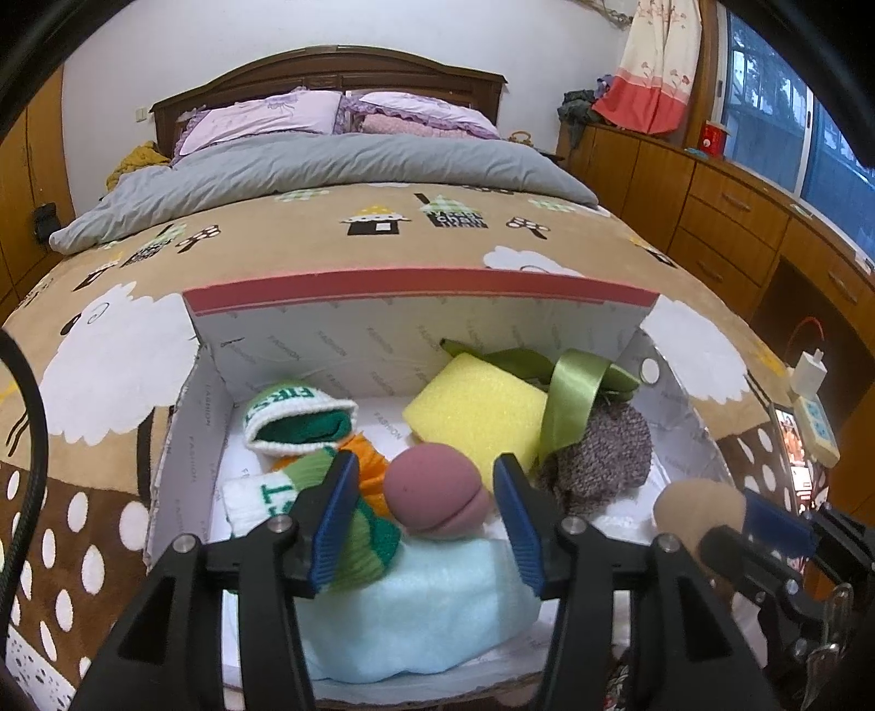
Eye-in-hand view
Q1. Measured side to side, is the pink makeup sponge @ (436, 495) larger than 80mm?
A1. No.

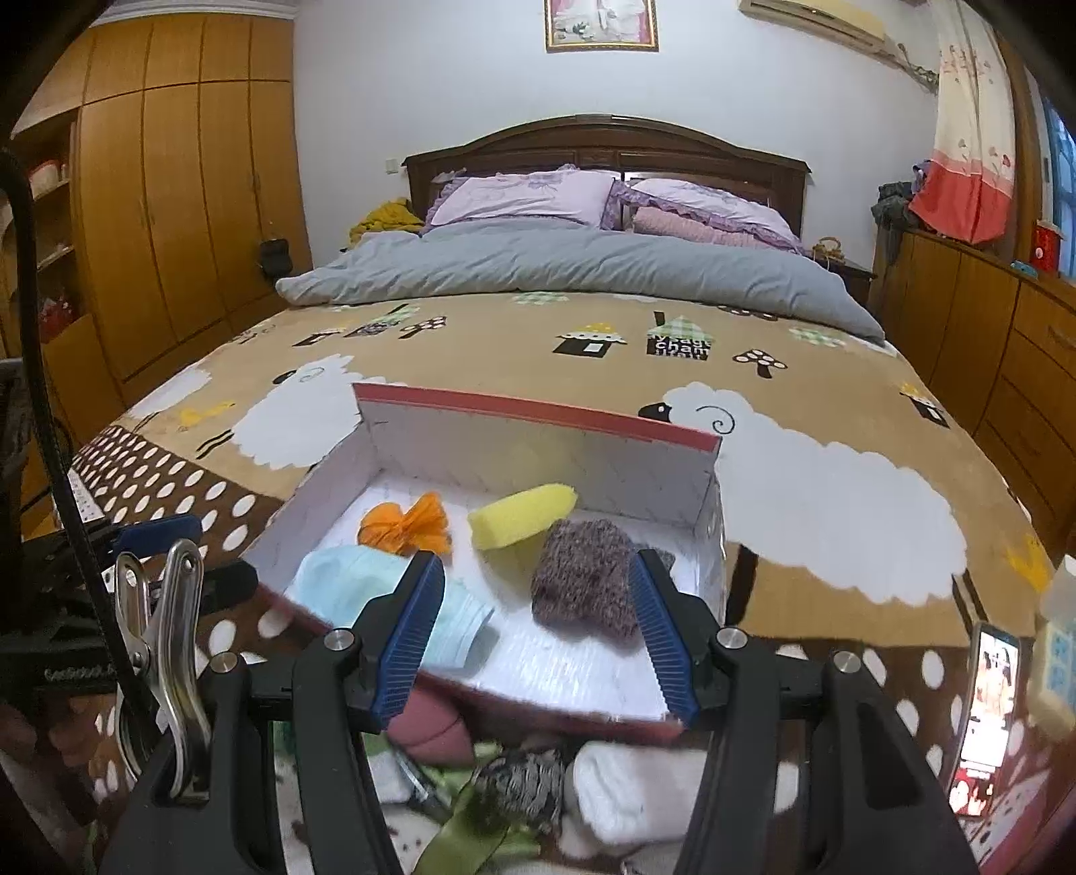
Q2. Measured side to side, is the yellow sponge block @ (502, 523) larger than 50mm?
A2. No.

